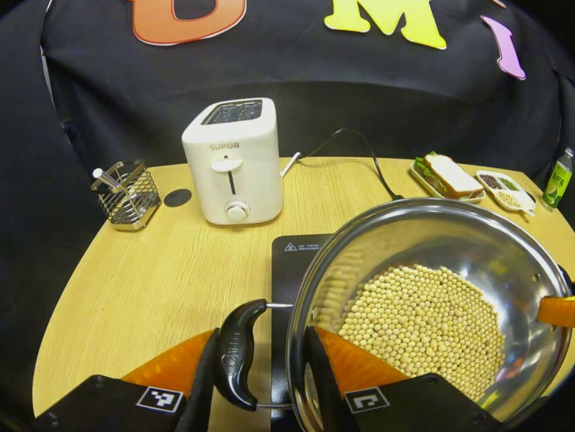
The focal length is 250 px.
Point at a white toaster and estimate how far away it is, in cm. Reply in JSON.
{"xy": [230, 135], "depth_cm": 25.8}
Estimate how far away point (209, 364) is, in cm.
10.1
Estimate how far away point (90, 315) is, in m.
0.24
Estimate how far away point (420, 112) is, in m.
0.49
